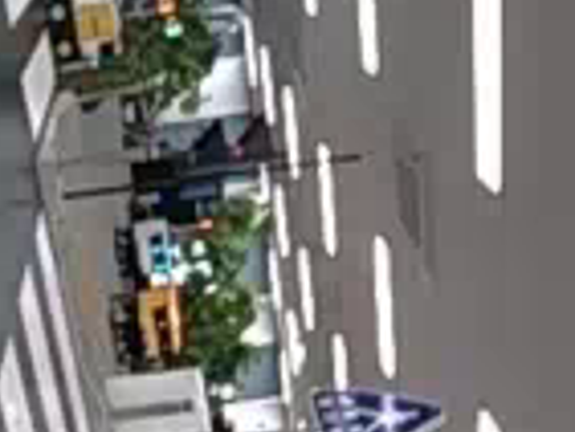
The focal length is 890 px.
closer: the spot at (x=483, y=156) or the spot at (x=397, y=421) - The spot at (x=397, y=421).
the spot at (x=50, y=283) z distance from camera - 6.55 m.
lens-to-spot at (x=491, y=10) distance - 4.26 m.
depth reading for the spot at (x=568, y=389) - 4.11 m.
the spot at (x=552, y=315) range from camera - 4.15 m.
spatial distance the spot at (x=475, y=42) to the spot at (x=50, y=283) - 3.66 m.
